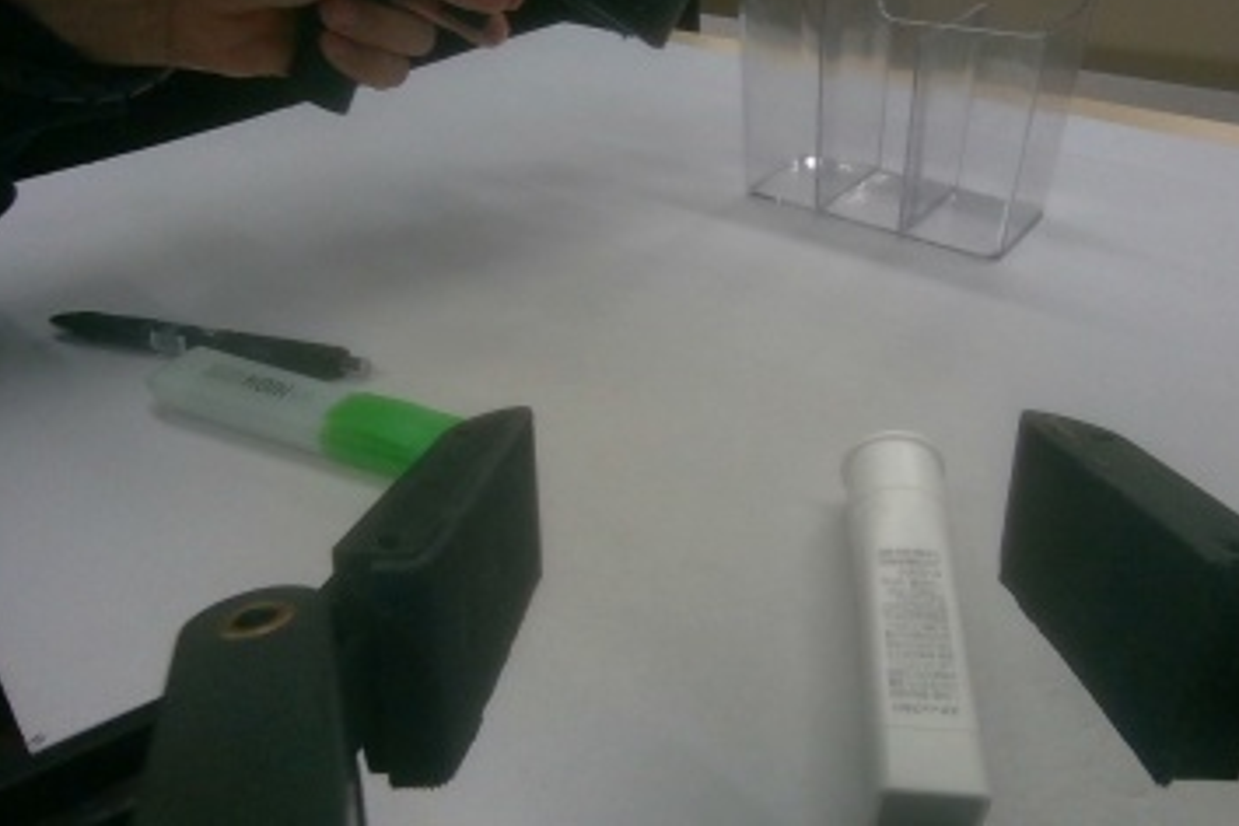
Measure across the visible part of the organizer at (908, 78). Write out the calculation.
Physical size ≈ 13.1 cm
Opposite edges: (747, 122), (1062, 122)
Apparent size = 1062 − 747 = 315 px
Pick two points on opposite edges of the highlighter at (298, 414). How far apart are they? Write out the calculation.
Physical size ≈ 2.3 cm
Opposite edges: (290, 446), (308, 378)
Apparent size = √((308 − 290)² + (446 − 378)²) = 70 px
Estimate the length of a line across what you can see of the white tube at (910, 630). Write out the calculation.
Physical size ≈ 2.0 cm
Opposite edges: (862, 635), (960, 626)
Apparent size = √((960 − 862)² + (635 − 626)²) = 98 px
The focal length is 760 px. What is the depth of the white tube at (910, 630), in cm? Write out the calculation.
Distance from the camera = focal length × physical size / apparent size = 760 × 2.0 / 98 = 15.5 cm
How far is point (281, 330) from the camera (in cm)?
29.7
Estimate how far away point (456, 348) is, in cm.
28.2
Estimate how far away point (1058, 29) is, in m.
0.257
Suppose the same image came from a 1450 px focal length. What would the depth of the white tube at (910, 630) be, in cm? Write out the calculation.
Distance from the camera = focal length × physical size / apparent size = 1450 × 2.0 / 98 = 29.6 cm
